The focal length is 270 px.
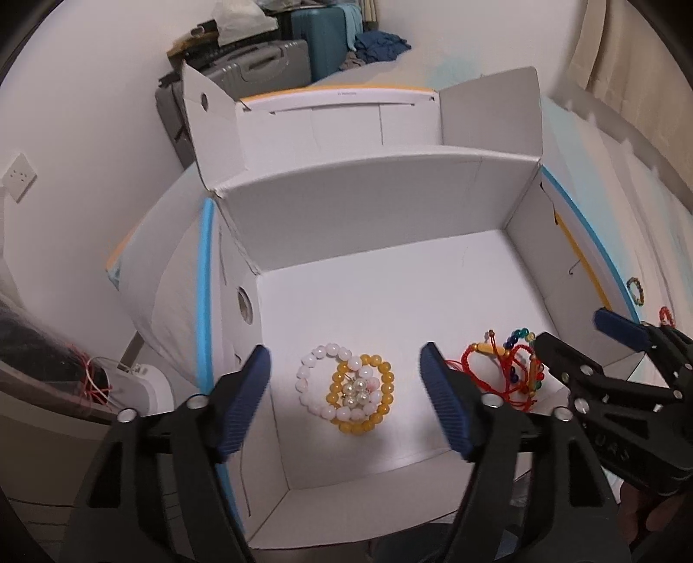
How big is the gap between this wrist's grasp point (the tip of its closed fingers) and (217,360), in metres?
0.071

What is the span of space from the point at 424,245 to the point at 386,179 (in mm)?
113

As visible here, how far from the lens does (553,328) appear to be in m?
0.248

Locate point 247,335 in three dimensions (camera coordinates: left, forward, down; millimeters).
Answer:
(82, 210, 42)

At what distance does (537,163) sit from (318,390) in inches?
13.13

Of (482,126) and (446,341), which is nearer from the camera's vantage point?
(446,341)

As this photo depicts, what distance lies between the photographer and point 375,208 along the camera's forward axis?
0.242 meters

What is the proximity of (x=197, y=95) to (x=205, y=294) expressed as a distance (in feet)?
0.591

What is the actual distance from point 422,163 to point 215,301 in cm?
19.4

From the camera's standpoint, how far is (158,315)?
280 millimetres

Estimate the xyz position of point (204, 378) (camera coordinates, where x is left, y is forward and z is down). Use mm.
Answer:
(72, 118, 48)

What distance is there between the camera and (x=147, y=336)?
301mm

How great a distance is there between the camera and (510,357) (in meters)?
0.224

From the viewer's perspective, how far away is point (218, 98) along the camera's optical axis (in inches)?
8.88

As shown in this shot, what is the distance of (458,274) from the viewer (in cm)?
28.3

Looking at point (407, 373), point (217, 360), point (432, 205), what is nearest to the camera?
point (217, 360)

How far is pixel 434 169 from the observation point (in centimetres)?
21.5

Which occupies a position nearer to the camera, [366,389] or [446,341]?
[366,389]

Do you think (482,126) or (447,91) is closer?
(482,126)

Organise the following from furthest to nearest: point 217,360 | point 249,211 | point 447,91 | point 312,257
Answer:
point 447,91 → point 312,257 → point 249,211 → point 217,360

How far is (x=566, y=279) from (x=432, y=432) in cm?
22.0

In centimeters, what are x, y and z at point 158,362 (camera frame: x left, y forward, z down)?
(68.6, 77.4, 28.4)

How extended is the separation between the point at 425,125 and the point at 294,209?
334 millimetres

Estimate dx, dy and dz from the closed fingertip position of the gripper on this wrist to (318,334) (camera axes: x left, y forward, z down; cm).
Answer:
(2.6, 12.1, 1.3)

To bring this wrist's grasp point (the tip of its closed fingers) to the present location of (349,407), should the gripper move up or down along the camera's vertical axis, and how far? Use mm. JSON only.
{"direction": "down", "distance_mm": 69}

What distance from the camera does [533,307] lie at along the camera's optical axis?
0.261 metres

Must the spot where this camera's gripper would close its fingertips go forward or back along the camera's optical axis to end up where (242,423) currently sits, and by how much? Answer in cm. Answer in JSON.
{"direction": "back", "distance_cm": 5.6}
